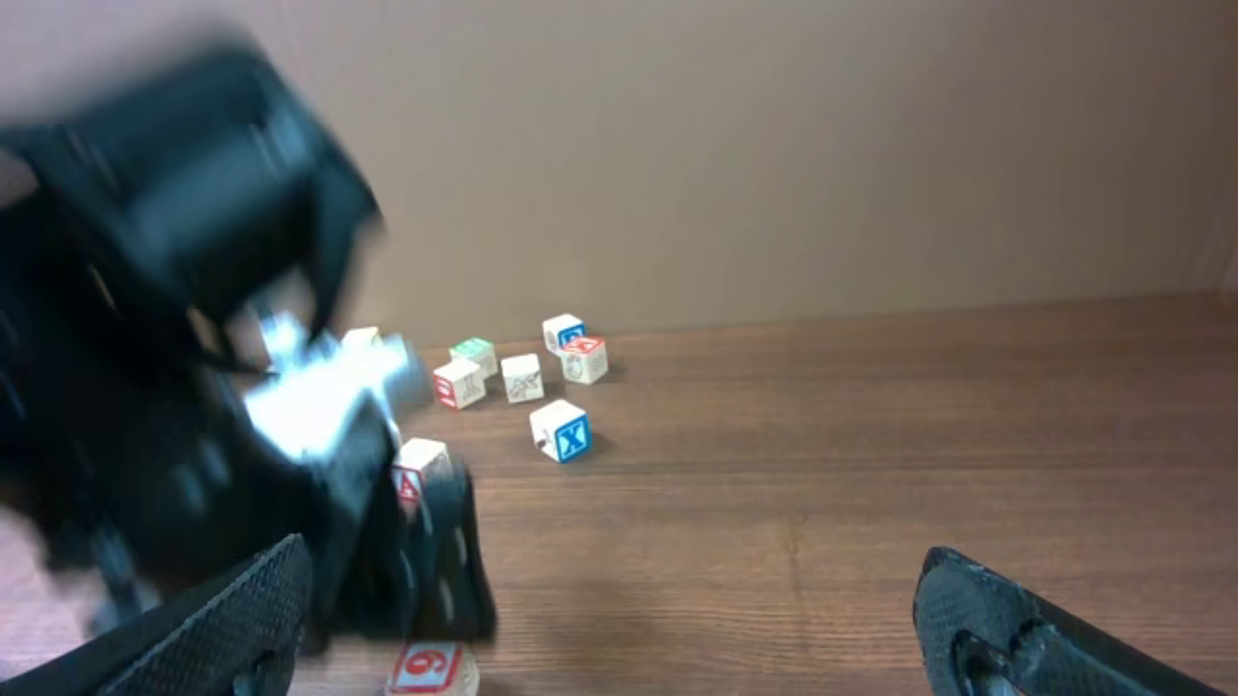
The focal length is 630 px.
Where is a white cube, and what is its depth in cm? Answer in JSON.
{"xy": [556, 422], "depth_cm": 44.6}
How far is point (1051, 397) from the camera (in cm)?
45.7
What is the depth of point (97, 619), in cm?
19.8
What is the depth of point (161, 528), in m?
0.169
